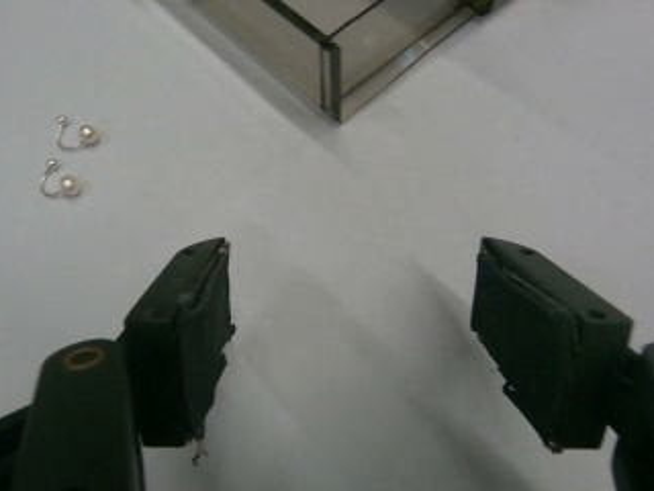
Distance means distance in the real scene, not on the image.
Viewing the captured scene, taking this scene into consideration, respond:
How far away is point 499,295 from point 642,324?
0.061 meters

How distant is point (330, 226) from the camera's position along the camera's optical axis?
12.9 cm

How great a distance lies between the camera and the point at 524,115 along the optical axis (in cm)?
14.4

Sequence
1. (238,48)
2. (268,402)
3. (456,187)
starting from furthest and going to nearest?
(238,48)
(456,187)
(268,402)

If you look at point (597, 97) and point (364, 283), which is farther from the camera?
point (597, 97)

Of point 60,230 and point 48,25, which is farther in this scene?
point 48,25

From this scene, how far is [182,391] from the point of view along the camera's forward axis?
6.5cm

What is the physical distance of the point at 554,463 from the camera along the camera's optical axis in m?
0.105

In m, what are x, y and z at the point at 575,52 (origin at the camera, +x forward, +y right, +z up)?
(0.155, 0.086, 0.067)

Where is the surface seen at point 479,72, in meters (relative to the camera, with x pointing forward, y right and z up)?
(0.152, 0.052, 0.059)

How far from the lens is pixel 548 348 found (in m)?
0.070

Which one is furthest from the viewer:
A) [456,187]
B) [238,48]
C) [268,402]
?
[238,48]

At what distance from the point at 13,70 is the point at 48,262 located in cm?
7.9

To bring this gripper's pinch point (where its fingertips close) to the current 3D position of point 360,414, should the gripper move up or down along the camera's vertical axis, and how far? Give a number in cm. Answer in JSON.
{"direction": "down", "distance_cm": 3.5}

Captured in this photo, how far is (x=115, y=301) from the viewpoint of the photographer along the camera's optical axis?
0.393 feet

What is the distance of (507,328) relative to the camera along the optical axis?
81 mm

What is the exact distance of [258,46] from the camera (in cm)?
15.7

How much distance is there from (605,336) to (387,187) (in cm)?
7.9

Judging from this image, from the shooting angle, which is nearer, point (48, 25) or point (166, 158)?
point (166, 158)

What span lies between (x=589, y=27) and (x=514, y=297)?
13.3cm

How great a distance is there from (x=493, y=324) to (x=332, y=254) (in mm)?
51

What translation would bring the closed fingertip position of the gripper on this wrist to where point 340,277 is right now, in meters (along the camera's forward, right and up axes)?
(0.010, -0.002, -0.002)

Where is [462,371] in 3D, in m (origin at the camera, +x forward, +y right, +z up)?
(0.113, 0.034, -0.032)

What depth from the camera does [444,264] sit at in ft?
0.407

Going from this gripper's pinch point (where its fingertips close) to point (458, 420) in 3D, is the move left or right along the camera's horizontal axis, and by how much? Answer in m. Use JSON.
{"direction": "right", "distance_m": 0.026}

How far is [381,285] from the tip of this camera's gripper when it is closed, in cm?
1.4
